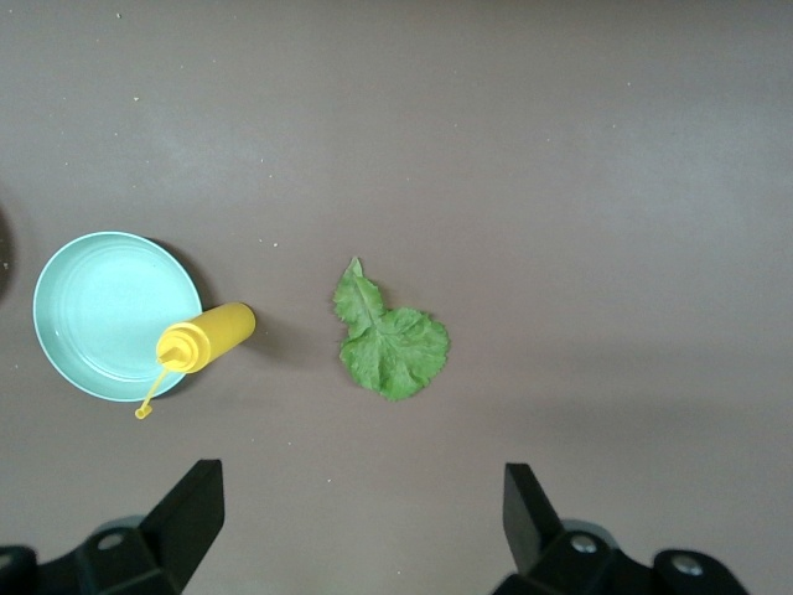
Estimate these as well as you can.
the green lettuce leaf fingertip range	15.4 inches
